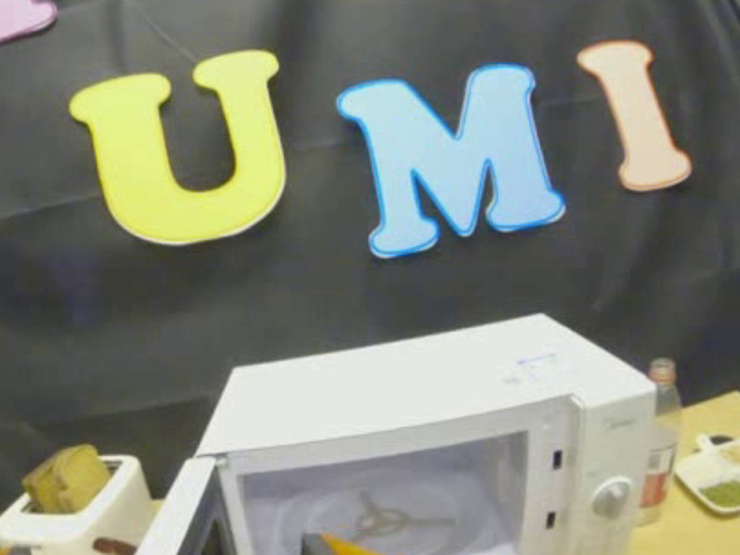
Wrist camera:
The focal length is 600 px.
In the real scene, the point at column 427, row 526 and the point at column 568, row 453 are separated by 8.8 inches, point to point.
The distance separating the point at column 627, row 240 and the point at column 599, row 398 is roughly 24.8 inches.
The segment joining the point at column 594, row 21 and the point at column 253, row 460 has a length of 43.2 inches.
The point at column 427, row 526 sits 25.6 inches from the camera.
